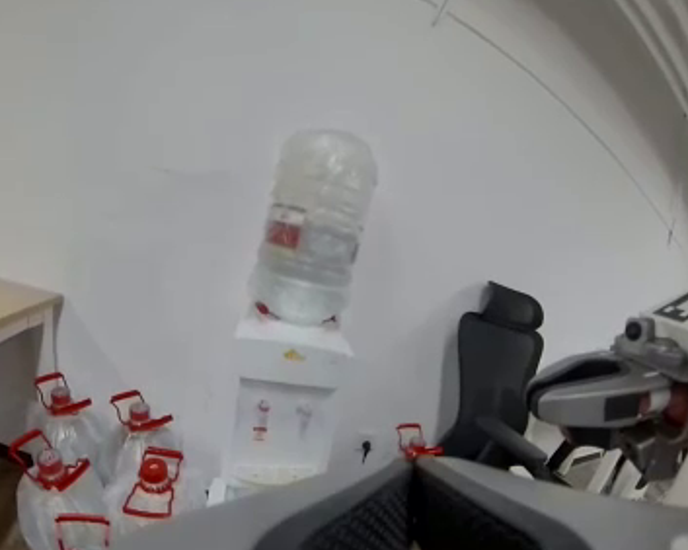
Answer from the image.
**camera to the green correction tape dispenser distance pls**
I'd need a view that shows the green correction tape dispenser, and this one doesn't.

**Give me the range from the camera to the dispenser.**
The range from the camera to the dispenser is 27.8 inches.

